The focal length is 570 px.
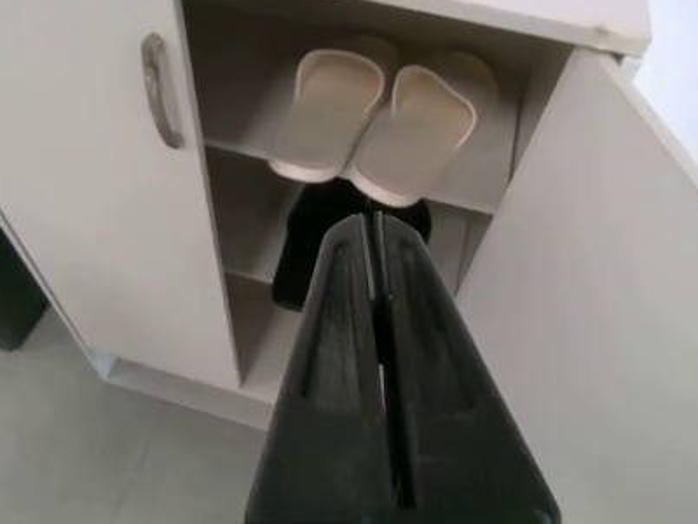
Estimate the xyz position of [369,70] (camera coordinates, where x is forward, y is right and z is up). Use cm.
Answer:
(59.5, 2.0, 19.9)

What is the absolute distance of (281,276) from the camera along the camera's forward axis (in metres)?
0.717

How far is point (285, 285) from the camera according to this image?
0.714m

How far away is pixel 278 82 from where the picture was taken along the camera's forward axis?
60.7 centimetres

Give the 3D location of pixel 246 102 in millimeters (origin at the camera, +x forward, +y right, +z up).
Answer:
(590, -107, 166)

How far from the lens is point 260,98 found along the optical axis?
0.592 meters

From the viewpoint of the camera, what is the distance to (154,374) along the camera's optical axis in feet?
3.259

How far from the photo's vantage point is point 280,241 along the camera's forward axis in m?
0.757

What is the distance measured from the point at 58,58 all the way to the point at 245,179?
34.5cm

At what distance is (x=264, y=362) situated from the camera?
0.891 metres

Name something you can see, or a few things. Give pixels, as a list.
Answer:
- cream slippers [337, 116]

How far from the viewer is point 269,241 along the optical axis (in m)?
0.755
